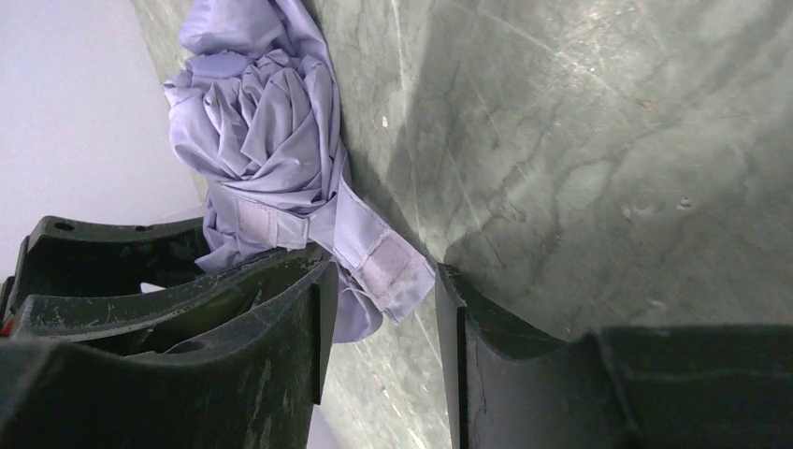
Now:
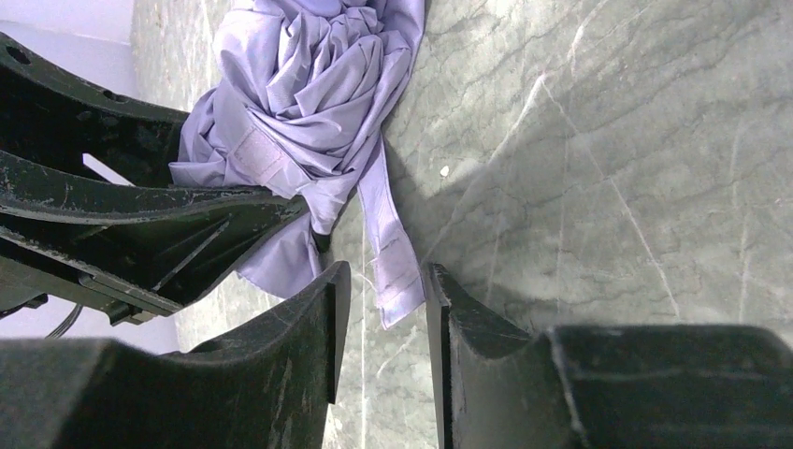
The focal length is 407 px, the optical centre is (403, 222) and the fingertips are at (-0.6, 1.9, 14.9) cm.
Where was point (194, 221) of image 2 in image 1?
[232, 300]
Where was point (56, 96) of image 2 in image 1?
[98, 245]
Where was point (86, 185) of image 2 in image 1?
[125, 300]
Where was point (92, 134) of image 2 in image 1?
[138, 265]
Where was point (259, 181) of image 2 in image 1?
[271, 244]
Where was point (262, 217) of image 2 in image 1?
[291, 275]
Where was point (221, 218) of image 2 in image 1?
[254, 289]
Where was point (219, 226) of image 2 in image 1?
[254, 297]
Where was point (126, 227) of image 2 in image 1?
[169, 324]
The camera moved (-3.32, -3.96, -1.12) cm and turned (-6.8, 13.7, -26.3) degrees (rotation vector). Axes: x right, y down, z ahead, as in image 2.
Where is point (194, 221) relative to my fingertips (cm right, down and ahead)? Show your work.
Same point in image 1: (232, 300)
Lens distortion: small
Corrected for the turn = (232, 300) rotated by (6.8, -13.7, 26.3) degrees = (97, 140)
Disparity in x = 97 − 194 = -97 px
Pixels from centre = 97 − 403 = -306 px
Depth = (focal length × move right − pixels from centre × move ahead) / disparity = (407 × (-3.32) − (-306) × (-1.12)) / (-97) = (-1351.24 − 342.72) / (-97) = -1693.96 / (-97) = 17.5 cm
Right of the camera = (x − centre x) × depth / focal length = (194 − 403) × 17.5 / 407 = -9.0 cm
Down from the camera = (y − centre y) × depth / focal length = (221 − 222) × 17.5 / 407 = 0.0 cm
Offset = (right, down, depth) − fingertips = (-9.0, 0.0, 17.5) − (-0.6, 1.9, 14.9) = (-8.4, -1.9, 2.6) cm
Would the fingertips close on that exact spot? no
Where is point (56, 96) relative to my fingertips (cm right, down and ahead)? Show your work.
Same point in image 1: (98, 245)
Lens distortion: small
Corrected for the turn = (98, 245) rotated by (6.8, -13.7, 26.3) degrees = (-57, -5)
Disparity in x = -57 − 56 = -113 px
Pixels from centre = -57 − 403 = -460 px
Depth = (focal length × move right − pixels from centre × move ahead) / disparity = (407 × (-3.32) − (-460) × (-1.12)) / (-113) = (-1351.24 − 515.2) / (-113) = -1866.44 / (-113) = 16.5 cm
Right of the camera ≈ -14.3 cm
Down from the camera ≈ -5.2 cm
Offset = (right, down, depth) − fingertips = (-14.3, -5.2, 16.5) − (-0.6, 1.9, 14.9) = (-13.7, -7.1, 1.6) cm
Would the fingertips close on that exact spot? no
